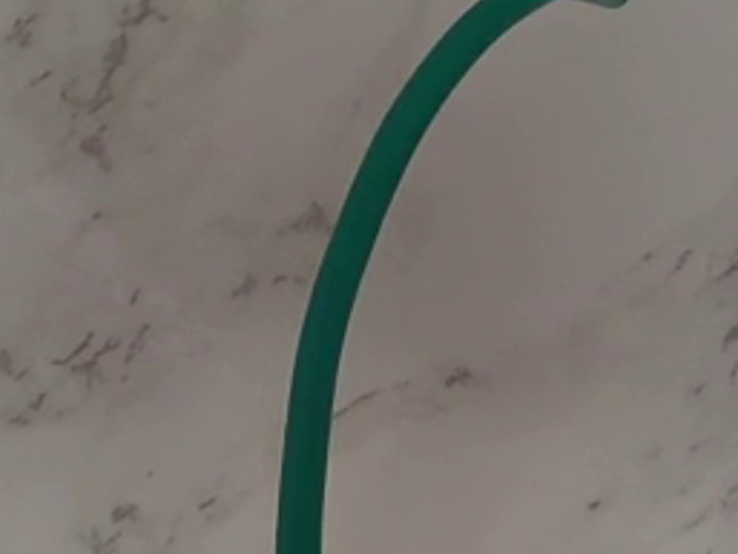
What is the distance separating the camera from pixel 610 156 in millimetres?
121

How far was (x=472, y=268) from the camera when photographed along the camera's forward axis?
12.4 centimetres

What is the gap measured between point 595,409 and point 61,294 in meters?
0.061

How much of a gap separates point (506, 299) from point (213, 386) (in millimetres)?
34

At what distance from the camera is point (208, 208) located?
0.126m

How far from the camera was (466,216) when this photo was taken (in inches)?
4.86

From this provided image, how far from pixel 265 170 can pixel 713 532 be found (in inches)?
2.46

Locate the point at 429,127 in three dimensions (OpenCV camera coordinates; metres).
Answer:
(0.006, -0.016, 0.123)

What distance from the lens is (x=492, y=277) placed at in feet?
0.406

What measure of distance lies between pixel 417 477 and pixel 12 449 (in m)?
0.048

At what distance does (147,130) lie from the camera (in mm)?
126

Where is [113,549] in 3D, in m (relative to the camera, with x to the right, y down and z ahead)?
(-0.030, 0.032, 0.131)

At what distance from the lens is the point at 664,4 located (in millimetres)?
120

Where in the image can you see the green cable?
[317,414]

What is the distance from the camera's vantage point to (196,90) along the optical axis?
125 mm
